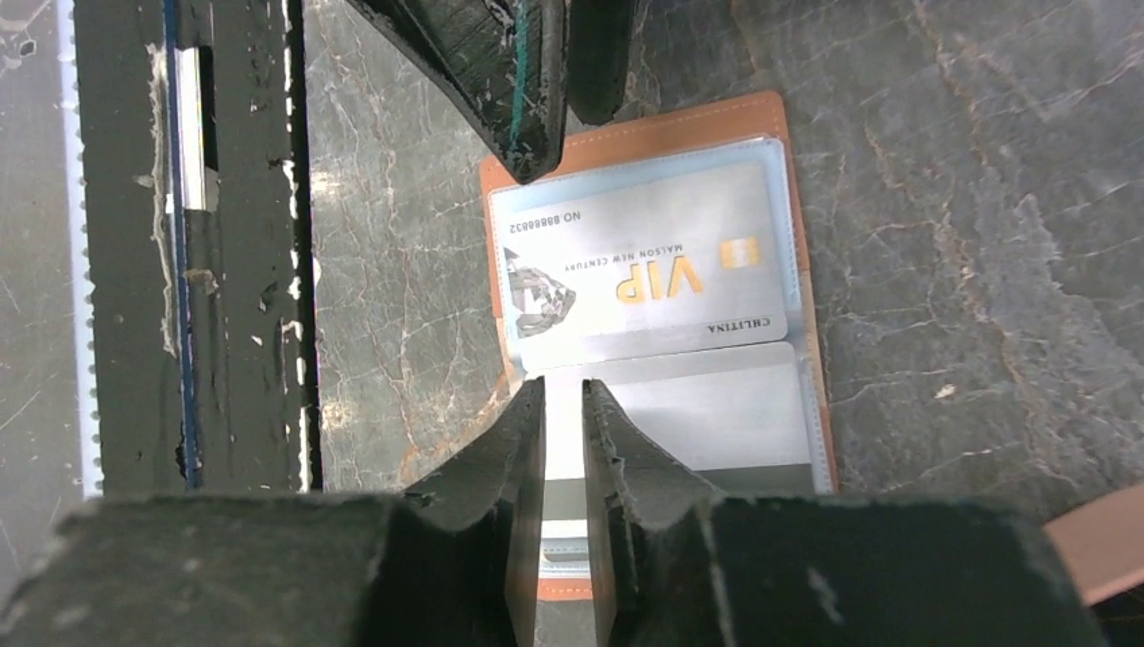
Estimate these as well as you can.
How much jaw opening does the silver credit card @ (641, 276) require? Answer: 54 mm
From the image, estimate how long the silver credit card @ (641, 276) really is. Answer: 88 mm
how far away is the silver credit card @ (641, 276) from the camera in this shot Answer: 184 mm
